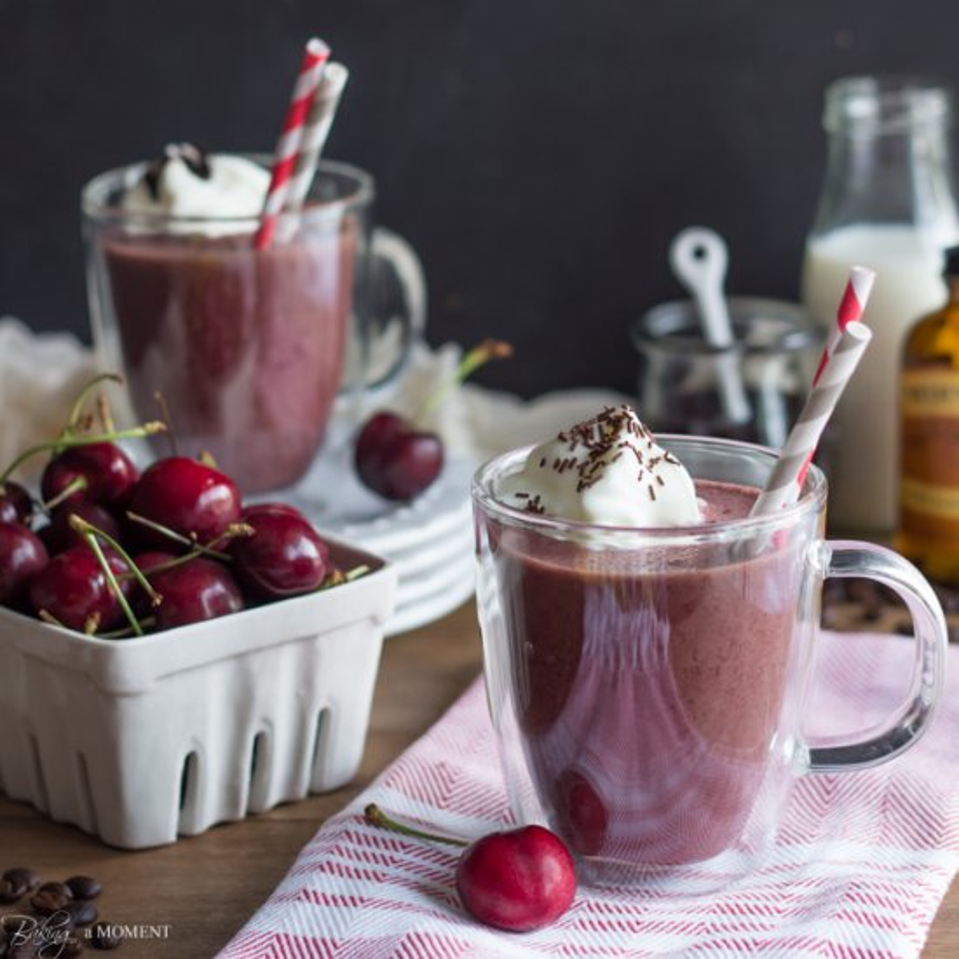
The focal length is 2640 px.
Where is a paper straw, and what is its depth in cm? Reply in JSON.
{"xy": [292, 138], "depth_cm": 78.7}
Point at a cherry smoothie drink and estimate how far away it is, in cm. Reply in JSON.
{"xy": [668, 644], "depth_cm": 60.3}
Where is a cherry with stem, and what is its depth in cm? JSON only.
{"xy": [506, 874], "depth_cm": 60.0}
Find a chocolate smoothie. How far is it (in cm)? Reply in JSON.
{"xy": [647, 680], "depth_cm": 60.8}
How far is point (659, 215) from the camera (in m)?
0.974
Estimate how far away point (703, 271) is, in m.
0.902
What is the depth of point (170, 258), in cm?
79.8
